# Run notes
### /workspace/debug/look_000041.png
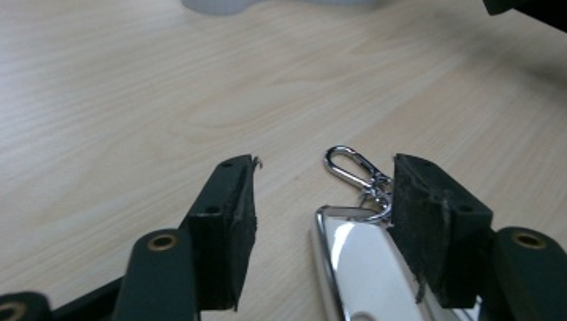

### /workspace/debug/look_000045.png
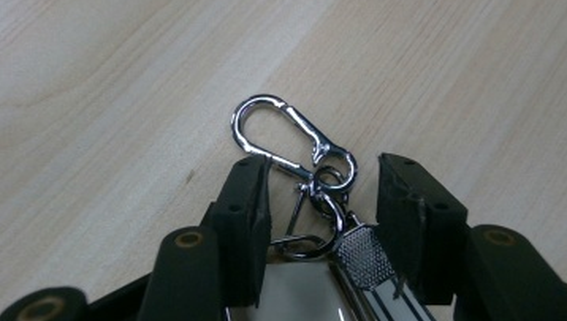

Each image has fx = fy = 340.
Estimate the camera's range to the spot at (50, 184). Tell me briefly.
That's 11.3 cm.

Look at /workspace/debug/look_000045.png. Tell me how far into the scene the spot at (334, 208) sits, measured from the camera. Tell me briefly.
It's about 11.3 cm away.

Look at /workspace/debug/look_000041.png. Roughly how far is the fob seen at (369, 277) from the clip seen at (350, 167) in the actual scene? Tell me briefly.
About 7.5 cm, straight-line.

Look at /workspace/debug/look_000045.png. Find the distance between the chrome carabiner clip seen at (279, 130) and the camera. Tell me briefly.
Maybe 11.9 cm.

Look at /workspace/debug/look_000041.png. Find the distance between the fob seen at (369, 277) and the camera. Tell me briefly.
It's 14.0 cm away.

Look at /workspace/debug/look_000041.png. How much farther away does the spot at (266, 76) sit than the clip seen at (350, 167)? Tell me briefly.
I'd say 4.7 cm.

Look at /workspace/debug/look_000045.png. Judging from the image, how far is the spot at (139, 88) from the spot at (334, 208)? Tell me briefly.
I'd say 7.8 cm.

